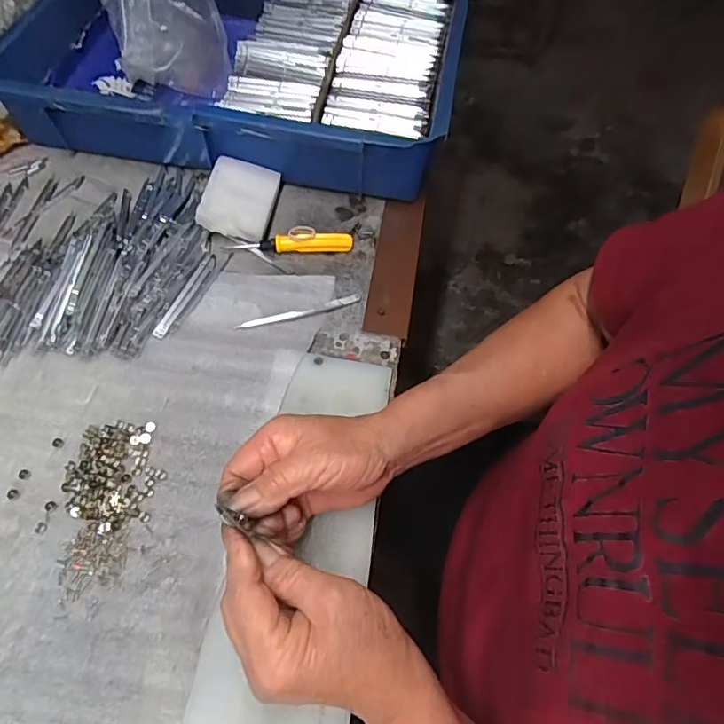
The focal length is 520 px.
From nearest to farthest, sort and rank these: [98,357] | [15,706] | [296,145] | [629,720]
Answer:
[629,720]
[15,706]
[98,357]
[296,145]

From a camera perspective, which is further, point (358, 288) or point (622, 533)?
point (358, 288)

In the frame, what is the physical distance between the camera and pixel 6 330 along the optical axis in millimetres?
407

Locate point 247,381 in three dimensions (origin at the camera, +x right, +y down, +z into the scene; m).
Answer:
(-0.088, 0.015, 0.400)

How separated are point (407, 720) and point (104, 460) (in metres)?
0.257

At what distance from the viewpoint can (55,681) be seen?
305mm

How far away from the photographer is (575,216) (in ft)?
4.314

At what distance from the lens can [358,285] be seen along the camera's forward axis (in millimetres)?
460

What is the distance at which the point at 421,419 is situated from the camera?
325 mm

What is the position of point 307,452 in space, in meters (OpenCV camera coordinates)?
(-0.031, 0.051, 0.292)

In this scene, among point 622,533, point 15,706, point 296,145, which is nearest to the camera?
point 622,533

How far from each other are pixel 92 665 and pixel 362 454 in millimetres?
206

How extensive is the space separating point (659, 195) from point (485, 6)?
95.5 cm

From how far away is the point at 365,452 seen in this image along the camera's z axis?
0.988 feet

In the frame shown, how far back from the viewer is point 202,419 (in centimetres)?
38.7

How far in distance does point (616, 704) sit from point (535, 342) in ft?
0.689

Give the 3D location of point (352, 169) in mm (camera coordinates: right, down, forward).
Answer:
(-8, -173, 468)

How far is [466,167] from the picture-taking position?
1.326 meters

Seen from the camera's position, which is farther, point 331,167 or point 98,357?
point 331,167

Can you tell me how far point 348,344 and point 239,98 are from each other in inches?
10.93

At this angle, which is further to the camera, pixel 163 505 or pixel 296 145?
pixel 296 145

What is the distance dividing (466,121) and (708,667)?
5.114 ft

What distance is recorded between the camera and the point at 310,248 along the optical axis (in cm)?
47.1
